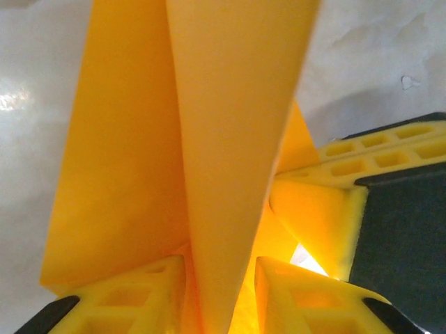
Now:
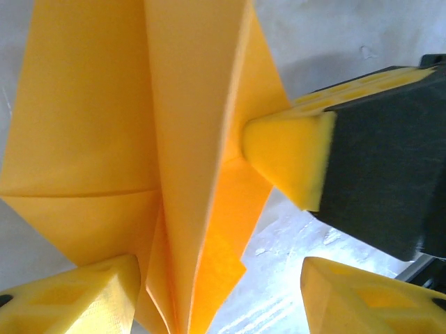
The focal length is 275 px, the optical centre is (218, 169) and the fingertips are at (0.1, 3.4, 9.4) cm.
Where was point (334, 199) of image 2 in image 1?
[365, 272]
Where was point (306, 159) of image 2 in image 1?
[335, 229]
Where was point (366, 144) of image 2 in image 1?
[402, 221]
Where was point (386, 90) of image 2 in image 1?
[425, 164]
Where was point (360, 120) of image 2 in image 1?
[395, 197]
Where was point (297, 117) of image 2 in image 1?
[327, 184]
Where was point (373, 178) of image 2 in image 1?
[410, 256]
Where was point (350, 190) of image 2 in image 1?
[383, 265]
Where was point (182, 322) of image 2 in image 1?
out of view
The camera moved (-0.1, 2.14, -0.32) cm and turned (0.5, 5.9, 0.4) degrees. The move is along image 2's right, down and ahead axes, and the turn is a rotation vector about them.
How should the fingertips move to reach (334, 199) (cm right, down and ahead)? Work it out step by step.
In image 1: (365, 272)
Lens distortion: small
Without the rotation = (365, 272) rotated by (-0.5, -5.9, -0.4) degrees = (331, 269)
Disparity in y = 269 - 199 = 70 px
Pixels from centre = 269 - 169 = 100 px
Depth = (focal length * move down - pixels from centre * move ahead) / disparity = (275 * 2.14 - 100 * (-0.32)) / 70 = (588.5 - (-32)) / 70 = 620.5 / 70 = 8.9 cm
Right of the camera = (x - centre x) * depth / focal length = (334 - 218) * 8.9 / 275 = 3.8 cm
Down from the camera = (y - centre y) * depth / focal length = (199 - 169) * 8.9 / 275 = 1.0 cm
From the fingertips = (right, down, depth) - fingertips = (3.8, 1.0, 8.9) - (0.1, 3.4, 9.4) = (3.7, -2.4, -0.5) cm
Is that point where the fingertips would close? no
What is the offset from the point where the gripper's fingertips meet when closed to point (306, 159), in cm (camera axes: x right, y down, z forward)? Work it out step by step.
In image 1: (335, 229)
Lens distortion: small
Without the rotation = (335, 229) rotated by (-0.5, -5.9, -0.4) degrees = (303, 229)
Disparity in y = 229 - 159 = 70 px
Pixels from centre = 229 - 169 = 60 px
Depth = (focal length * move down - pixels from centre * move ahead) / disparity = (275 * 2.14 - 60 * (-0.32)) / 70 = (588.5 - (-19.2)) / 70 = 607.7 / 70 = 8.7 cm
Right of the camera = (x - centre x) * depth / focal length = (306 - 218) * 8.7 / 275 = 2.8 cm
Down from the camera = (y - centre y) * depth / focal length = (159 - 169) * 8.7 / 275 = -0.3 cm
From the fingertips = (right, down, depth) - fingertips = (2.8, -0.3, 8.7) - (0.1, 3.4, 9.4) = (2.7, -3.7, -0.7) cm
Is that point where the fingertips would close? no
